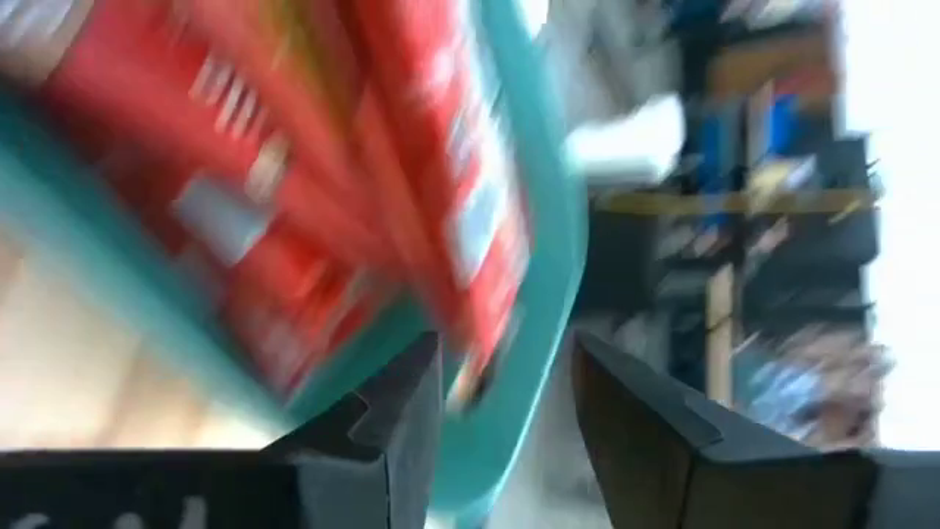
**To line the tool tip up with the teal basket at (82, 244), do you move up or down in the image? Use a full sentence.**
As shown by the wrist cam, the gripper reaches the teal basket in aim by moving up.

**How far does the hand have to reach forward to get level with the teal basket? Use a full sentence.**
The forward distance from the fingertips along the tool axis to the teal basket is 1.9 inches.

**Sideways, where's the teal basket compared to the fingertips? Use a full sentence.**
The left-right offset of the teal basket with respect to the end effector is 5.2 inches to the left.

